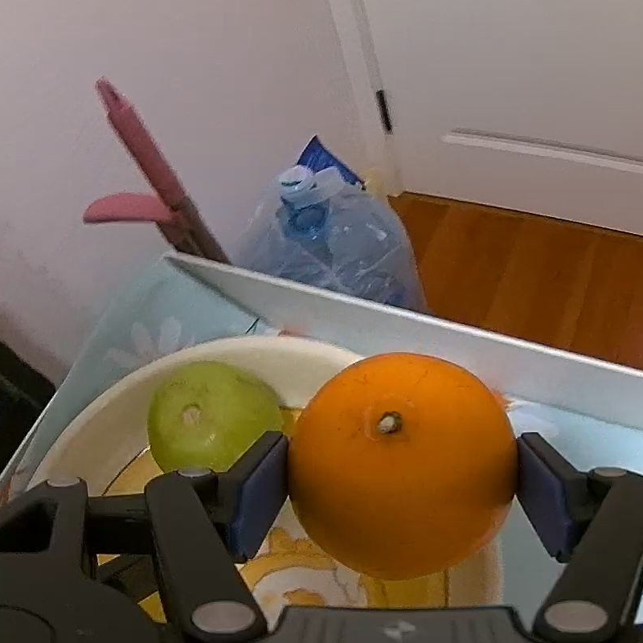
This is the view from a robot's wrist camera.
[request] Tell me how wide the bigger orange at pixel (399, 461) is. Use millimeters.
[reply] About 50 mm
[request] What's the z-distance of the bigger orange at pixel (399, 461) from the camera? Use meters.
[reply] About 0.118 m
